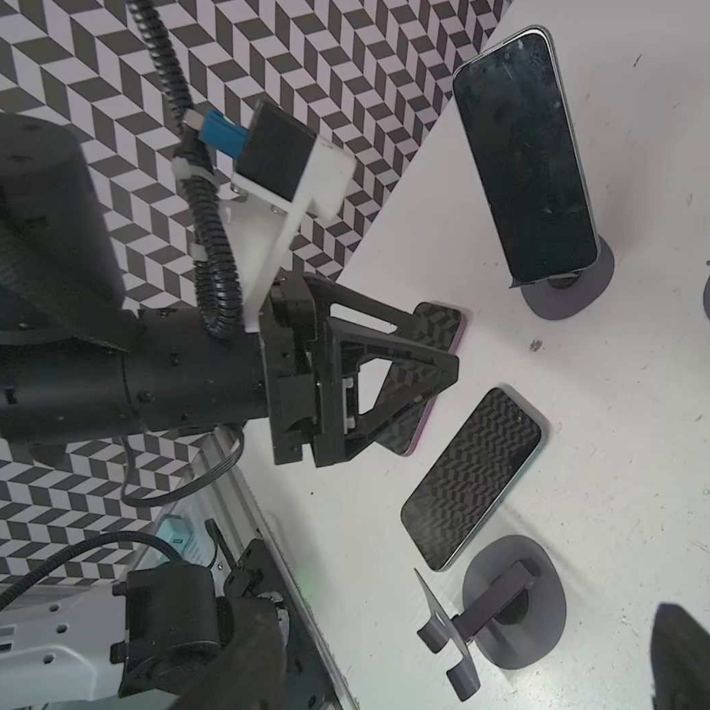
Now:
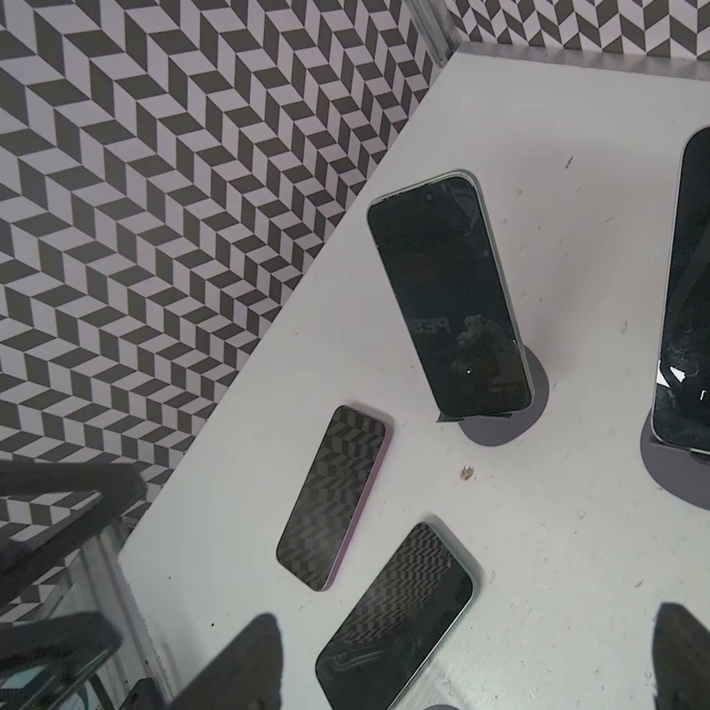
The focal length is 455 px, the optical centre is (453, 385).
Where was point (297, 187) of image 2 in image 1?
[379, 124]
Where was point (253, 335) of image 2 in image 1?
[339, 265]
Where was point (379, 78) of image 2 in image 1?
[453, 17]
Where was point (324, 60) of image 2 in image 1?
[404, 1]
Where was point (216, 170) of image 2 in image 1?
[311, 107]
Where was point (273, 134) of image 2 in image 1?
[359, 72]
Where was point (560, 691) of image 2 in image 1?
[622, 512]
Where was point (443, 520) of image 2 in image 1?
[513, 387]
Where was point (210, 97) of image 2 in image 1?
[308, 38]
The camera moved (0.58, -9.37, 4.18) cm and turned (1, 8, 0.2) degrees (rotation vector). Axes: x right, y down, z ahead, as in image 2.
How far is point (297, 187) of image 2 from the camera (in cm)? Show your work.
Match in image 1: (379, 124)
Lens distortion: small, but non-square pixels can throw off triangulation
Depth by eye ≈ 57.4 cm
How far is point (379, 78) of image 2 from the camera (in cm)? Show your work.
Match in image 1: (453, 17)
Lens distortion: small, but non-square pixels can throw off triangulation
Depth by eye ≈ 59.0 cm
